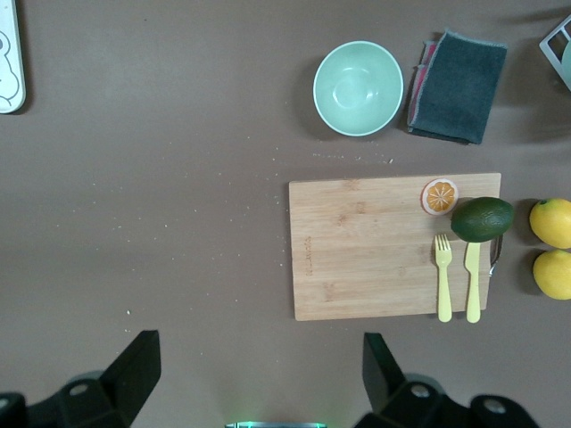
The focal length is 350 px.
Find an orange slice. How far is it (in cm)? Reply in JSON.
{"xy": [439, 198], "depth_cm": 53.3}
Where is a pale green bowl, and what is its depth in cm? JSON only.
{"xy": [358, 84], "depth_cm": 49.3}
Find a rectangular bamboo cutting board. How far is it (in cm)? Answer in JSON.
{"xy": [363, 232], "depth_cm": 55.0}
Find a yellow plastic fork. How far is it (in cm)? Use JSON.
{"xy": [442, 251], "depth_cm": 54.9}
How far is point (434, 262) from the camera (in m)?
0.564
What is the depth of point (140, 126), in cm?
51.6
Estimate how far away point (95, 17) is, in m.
0.478
